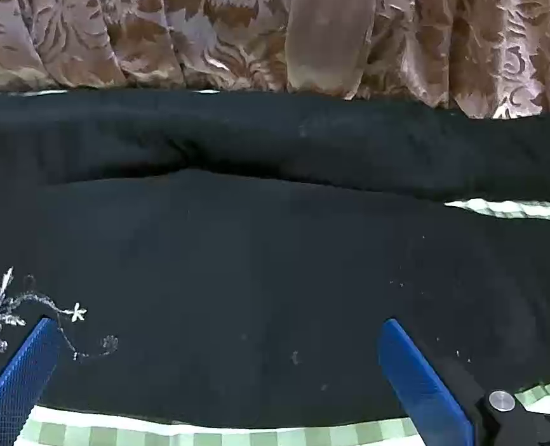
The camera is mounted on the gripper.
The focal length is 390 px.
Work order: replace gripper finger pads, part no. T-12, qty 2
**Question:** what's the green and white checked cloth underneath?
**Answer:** The checked cloth is under the black fabric.

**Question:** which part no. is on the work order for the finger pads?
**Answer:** The part number on the work order is T-12.

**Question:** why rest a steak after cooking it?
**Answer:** so it keeps more of its juices

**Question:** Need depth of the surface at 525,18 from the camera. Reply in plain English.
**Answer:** The distance between the lens and the surface at 525,18 is 39.3 cm.

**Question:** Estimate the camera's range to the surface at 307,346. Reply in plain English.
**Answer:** In this image, the depth of the surface at 307,346 is roughly 22.2 cm.

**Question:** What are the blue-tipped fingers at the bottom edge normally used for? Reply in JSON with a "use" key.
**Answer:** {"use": "gripping and holding objects"}

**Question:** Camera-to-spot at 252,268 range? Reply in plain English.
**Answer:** Along the camera's viewing axis, the spot at 252,268 is 25.7 cm out.

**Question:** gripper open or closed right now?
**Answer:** The gripper is open, with its two blue fingers well apart.

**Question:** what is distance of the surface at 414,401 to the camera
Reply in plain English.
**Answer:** The surface at 414,401 lies at roughly 9.1 cm from the camera.

